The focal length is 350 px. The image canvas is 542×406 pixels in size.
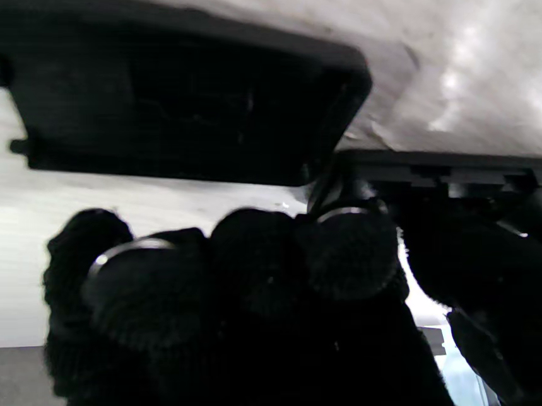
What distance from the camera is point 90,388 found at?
0.082 m

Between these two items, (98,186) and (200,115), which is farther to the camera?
(98,186)

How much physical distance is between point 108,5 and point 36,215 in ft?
0.259

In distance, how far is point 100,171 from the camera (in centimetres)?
7.8

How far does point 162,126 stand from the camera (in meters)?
0.068

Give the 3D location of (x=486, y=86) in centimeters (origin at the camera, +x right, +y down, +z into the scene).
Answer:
(4.5, -2.4, 6.6)

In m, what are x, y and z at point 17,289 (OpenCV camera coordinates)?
(-0.116, 0.040, 0.175)

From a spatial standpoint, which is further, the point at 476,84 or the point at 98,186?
the point at 98,186

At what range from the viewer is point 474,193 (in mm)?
85

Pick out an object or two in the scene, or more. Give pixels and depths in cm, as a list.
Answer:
- flat black battery cover [169, 92]: 6.2 cm

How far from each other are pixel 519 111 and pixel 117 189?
0.335 ft

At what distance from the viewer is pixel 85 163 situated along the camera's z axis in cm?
7.6

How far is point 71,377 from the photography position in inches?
3.25

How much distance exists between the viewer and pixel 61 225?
0.115 meters

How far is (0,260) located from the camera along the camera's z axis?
0.138 metres

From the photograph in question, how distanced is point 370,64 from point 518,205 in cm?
6.8

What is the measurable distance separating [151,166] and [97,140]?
1.1 cm

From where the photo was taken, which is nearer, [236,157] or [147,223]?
[236,157]
